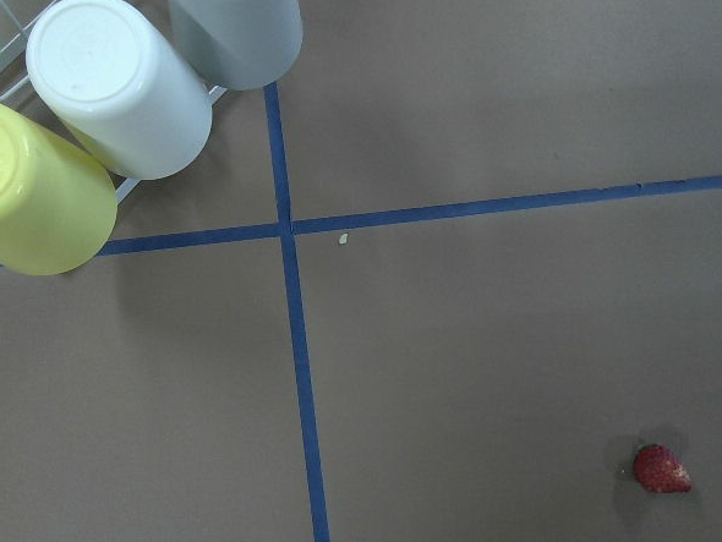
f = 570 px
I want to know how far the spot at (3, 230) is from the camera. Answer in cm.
24.5
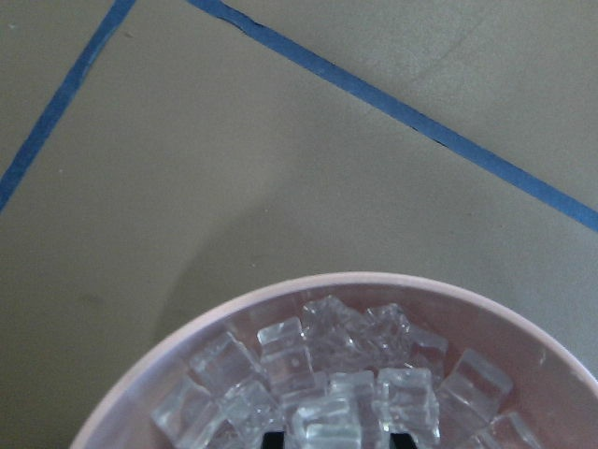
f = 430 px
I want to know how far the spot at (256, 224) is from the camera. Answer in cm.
23.5
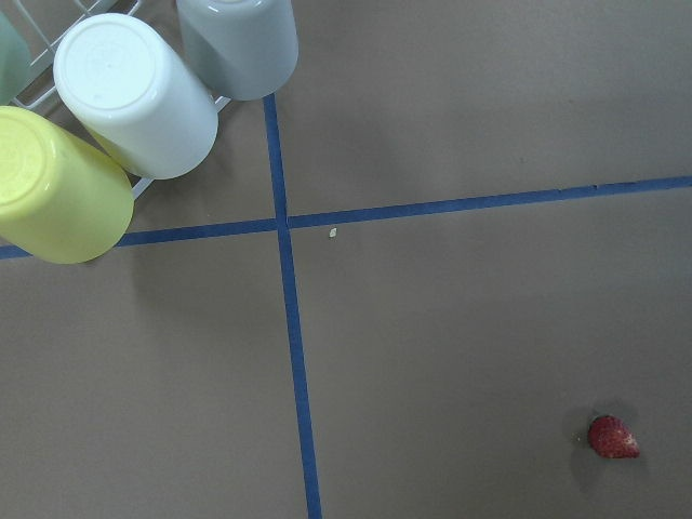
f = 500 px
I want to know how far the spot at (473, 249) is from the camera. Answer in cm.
40.8
